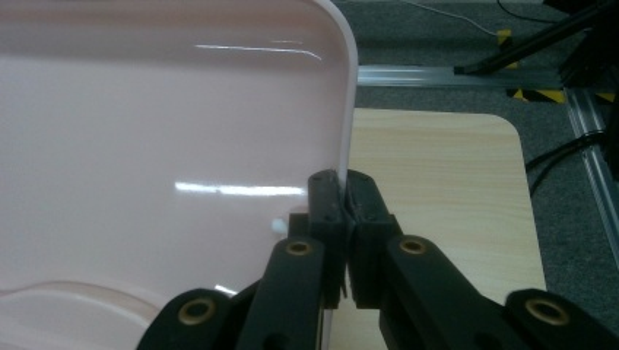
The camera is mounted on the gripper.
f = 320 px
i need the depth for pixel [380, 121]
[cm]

Approximately 32 centimetres.

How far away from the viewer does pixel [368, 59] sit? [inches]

Maybe 46 inches.

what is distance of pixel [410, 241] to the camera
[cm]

Its depth is about 7 centimetres.

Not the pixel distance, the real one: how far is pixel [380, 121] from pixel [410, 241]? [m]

Around 0.26 metres.

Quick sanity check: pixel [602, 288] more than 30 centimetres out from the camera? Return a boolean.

true

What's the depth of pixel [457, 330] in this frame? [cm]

5 centimetres, roughly.

